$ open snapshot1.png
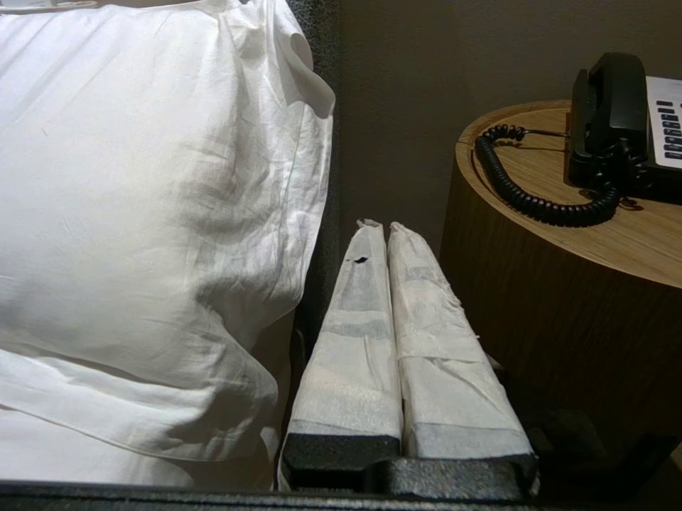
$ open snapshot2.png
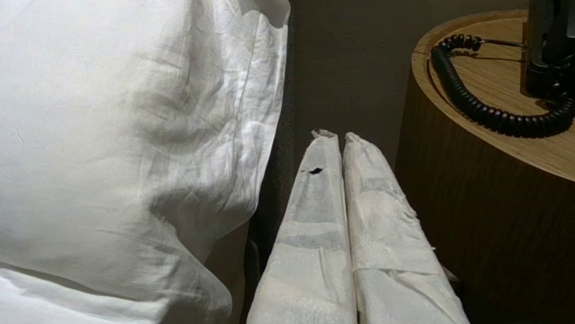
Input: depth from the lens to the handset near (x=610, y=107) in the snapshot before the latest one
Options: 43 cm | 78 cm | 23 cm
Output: 43 cm
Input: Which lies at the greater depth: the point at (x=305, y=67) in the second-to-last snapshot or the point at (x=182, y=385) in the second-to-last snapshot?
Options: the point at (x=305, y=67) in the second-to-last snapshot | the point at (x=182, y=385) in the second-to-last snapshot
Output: the point at (x=305, y=67) in the second-to-last snapshot
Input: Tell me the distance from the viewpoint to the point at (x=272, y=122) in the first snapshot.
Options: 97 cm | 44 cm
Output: 44 cm
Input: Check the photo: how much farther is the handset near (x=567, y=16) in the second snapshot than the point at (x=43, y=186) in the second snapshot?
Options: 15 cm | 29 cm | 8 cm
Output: 15 cm
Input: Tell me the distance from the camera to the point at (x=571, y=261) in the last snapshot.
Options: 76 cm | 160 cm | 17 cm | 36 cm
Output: 36 cm
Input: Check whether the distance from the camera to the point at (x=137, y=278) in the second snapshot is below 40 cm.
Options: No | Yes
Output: Yes
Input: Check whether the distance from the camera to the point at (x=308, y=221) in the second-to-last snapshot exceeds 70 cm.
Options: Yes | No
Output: No
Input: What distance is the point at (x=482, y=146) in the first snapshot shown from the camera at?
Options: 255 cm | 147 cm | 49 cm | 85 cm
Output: 49 cm
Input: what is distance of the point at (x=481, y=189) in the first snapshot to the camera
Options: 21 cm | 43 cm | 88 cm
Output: 43 cm
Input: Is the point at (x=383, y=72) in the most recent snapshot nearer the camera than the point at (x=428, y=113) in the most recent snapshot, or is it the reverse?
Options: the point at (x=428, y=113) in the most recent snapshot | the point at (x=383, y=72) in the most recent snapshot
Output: the point at (x=428, y=113) in the most recent snapshot
